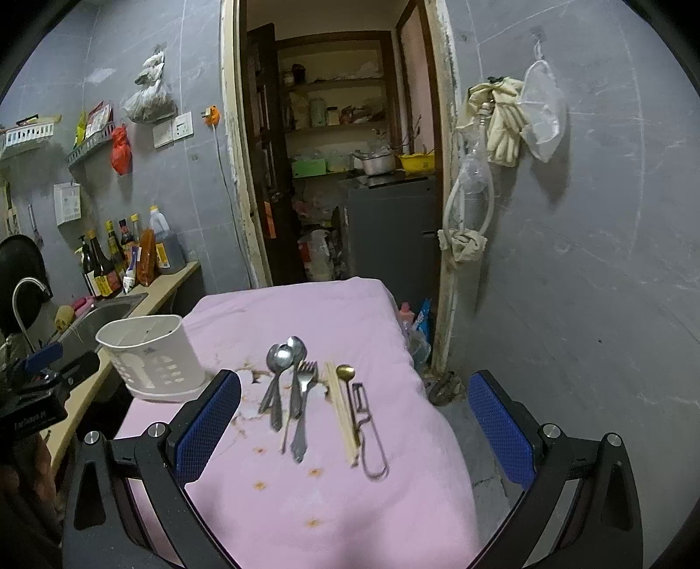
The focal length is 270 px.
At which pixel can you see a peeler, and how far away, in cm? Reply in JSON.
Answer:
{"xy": [367, 429], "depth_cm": 29.8}

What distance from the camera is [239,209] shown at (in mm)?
827

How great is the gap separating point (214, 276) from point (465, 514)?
3.363 feet

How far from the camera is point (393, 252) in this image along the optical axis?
1.33 metres

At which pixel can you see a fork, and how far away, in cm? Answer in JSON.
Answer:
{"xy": [304, 394], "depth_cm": 35.5}

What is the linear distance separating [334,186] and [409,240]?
37.55 inches

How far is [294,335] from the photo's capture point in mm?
457

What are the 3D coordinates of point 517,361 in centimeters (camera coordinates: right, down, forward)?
(53.2, 21.3, 72.5)

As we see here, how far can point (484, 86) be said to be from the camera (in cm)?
50.3

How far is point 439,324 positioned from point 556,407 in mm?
670

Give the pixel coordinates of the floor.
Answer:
(481,438)

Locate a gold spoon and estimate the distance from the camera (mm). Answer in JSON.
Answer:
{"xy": [348, 381], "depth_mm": 381}

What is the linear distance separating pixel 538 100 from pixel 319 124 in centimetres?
179.7

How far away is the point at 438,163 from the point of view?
875 mm

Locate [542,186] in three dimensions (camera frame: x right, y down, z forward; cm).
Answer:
(48.2, -27.5, 51.1)

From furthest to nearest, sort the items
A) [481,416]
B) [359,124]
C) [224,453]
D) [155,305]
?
[359,124], [155,305], [224,453], [481,416]

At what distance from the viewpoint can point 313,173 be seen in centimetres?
183.4

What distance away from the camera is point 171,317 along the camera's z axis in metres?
0.34

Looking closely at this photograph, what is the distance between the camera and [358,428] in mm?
301

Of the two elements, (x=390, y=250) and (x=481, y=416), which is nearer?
(x=481, y=416)

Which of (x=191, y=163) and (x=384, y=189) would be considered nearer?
(x=191, y=163)
